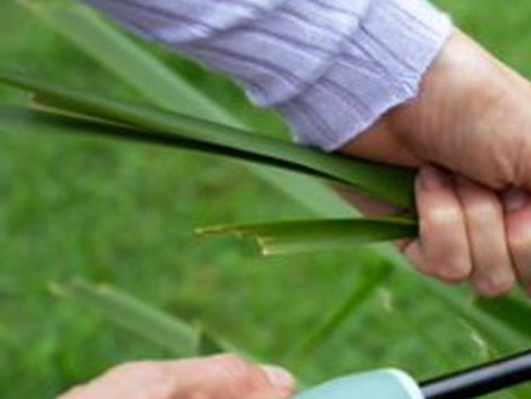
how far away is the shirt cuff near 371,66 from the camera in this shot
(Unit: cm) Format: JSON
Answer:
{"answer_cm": 110.0}
